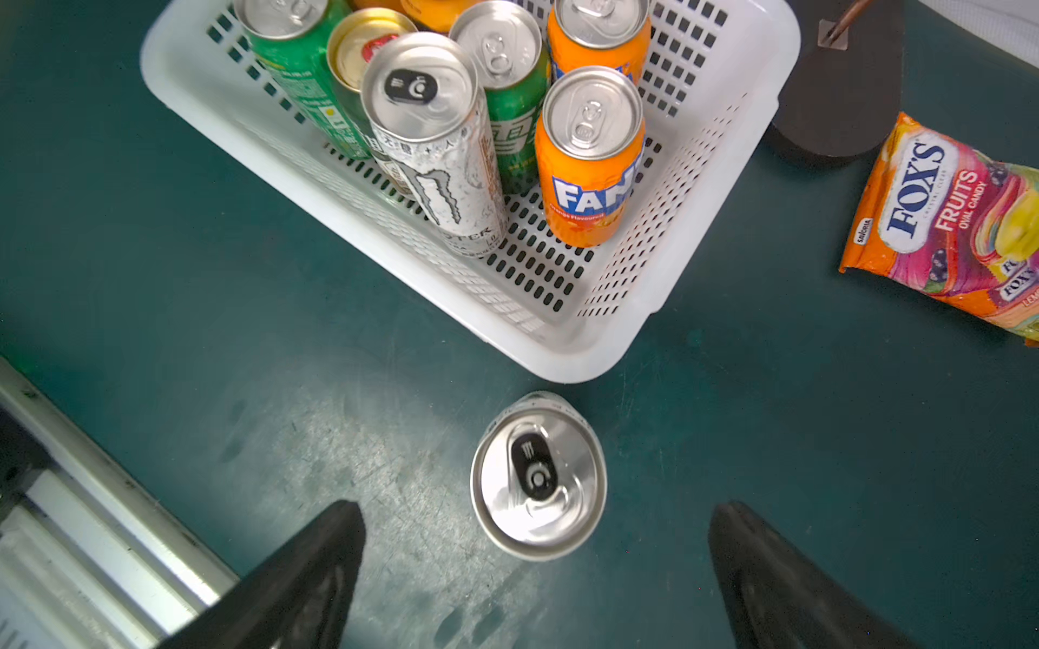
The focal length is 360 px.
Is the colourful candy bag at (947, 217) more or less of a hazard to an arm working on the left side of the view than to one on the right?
Less.
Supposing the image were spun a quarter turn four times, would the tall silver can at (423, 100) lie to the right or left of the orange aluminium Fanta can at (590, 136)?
Left.
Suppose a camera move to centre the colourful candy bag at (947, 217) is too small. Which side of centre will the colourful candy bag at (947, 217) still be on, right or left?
Right.
